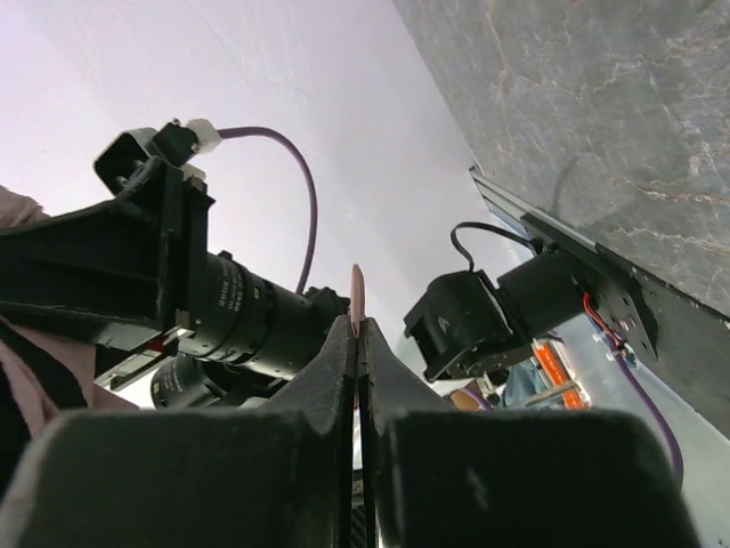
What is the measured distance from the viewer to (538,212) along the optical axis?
42.7 cm

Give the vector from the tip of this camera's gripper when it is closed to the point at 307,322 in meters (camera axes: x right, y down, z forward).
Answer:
(-0.033, 0.012, 0.134)

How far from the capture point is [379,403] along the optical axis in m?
0.08

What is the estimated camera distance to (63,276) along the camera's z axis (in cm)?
16.8

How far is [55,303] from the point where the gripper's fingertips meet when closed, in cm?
10.9

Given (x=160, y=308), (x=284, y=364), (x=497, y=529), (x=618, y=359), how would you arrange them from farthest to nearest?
1. (x=618, y=359)
2. (x=284, y=364)
3. (x=160, y=308)
4. (x=497, y=529)

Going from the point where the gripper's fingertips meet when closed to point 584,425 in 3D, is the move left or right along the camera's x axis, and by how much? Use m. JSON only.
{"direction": "right", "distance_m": 0.019}

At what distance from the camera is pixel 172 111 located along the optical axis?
60.8 centimetres

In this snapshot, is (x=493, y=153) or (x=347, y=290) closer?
(x=493, y=153)

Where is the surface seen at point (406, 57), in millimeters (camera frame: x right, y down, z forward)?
(58, -289, 591)

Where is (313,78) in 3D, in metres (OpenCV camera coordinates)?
(-0.067, -0.265, 0.599)

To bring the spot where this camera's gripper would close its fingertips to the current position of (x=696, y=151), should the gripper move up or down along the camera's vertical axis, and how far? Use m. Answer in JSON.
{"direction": "up", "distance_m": 0.064}

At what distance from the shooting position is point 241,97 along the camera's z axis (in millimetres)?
605

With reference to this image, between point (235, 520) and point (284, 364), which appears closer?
point (235, 520)

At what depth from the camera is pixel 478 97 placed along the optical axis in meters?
0.40

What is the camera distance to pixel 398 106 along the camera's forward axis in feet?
2.02

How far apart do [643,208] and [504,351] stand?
0.536ft

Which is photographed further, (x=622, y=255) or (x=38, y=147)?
(x=38, y=147)

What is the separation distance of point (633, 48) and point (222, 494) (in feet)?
0.67

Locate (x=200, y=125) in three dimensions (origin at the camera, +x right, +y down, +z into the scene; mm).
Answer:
(-105, -97, 285)

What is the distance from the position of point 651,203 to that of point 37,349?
0.27 meters

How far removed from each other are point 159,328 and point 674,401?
0.37 metres

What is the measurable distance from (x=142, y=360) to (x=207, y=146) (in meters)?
0.15

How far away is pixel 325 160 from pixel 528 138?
0.36 meters

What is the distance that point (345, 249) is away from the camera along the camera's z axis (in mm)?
692

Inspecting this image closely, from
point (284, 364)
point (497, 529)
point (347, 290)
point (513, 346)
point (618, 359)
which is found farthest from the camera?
point (347, 290)

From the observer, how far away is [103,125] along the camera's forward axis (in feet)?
2.01
